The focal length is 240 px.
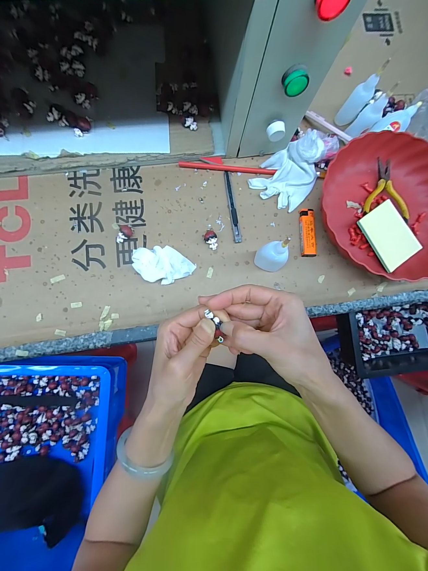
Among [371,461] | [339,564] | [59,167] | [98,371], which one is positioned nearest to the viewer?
[339,564]

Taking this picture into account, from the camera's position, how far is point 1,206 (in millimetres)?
377

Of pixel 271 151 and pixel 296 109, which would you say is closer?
pixel 296 109

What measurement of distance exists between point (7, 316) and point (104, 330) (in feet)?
0.463

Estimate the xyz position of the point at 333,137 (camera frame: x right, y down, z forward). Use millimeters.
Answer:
(207, -258, 416)

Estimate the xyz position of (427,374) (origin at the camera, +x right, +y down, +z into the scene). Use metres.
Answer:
(0.925, 0.384, 1.037)

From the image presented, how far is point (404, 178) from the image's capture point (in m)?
0.442

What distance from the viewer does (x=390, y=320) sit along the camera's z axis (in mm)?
657

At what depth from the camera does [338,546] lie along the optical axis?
0.179 metres

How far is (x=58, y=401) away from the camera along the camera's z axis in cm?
57.3

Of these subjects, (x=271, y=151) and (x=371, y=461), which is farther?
(x=271, y=151)

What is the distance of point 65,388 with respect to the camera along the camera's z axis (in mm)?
578

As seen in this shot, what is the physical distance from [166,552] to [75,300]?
12.38 inches

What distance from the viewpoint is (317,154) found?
1.284 feet

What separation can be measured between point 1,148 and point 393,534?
25.50 inches

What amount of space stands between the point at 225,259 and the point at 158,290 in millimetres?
119

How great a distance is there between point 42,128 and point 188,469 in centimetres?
54.0

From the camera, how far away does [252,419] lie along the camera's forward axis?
0.383 m

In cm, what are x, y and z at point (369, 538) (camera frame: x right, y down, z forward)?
(11.9, 19.3, 18.3)

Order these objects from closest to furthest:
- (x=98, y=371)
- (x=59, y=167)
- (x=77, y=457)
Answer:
(x=59, y=167) < (x=98, y=371) < (x=77, y=457)

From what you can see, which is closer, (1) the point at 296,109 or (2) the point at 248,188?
(1) the point at 296,109

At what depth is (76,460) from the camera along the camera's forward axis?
0.556m

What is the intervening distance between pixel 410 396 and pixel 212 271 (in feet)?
4.544
